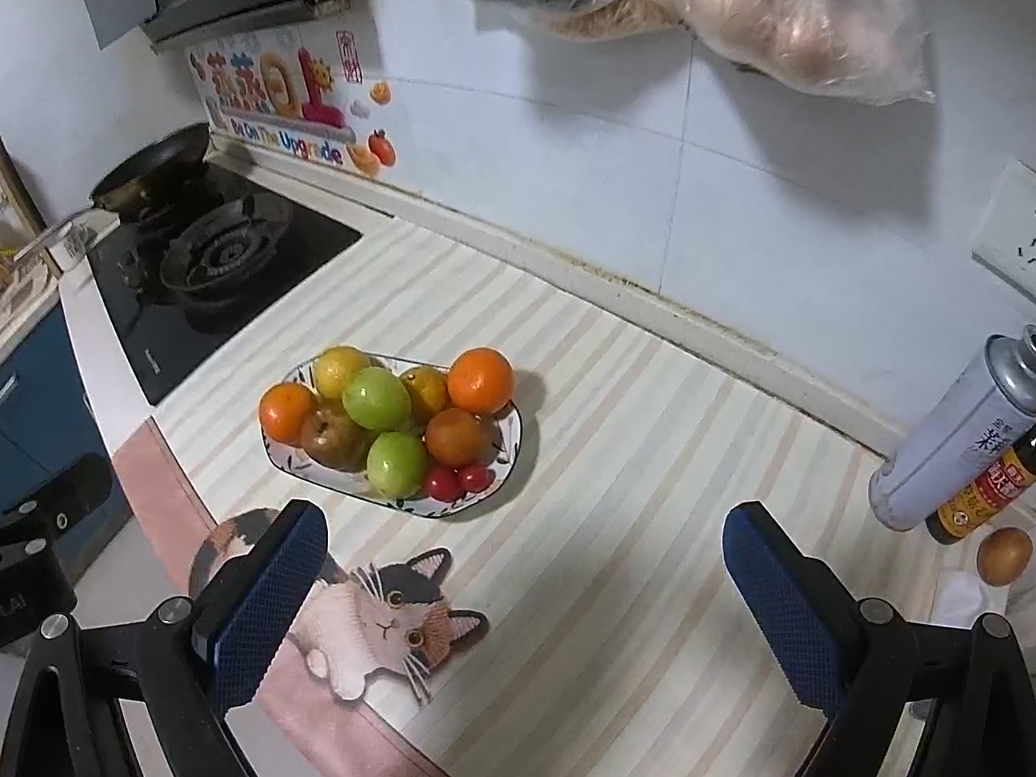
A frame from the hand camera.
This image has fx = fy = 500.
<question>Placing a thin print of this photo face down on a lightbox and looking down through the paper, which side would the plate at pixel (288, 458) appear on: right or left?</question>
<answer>Right.</answer>
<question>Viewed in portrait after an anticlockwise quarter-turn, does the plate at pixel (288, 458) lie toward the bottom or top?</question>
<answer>Bottom.</answer>
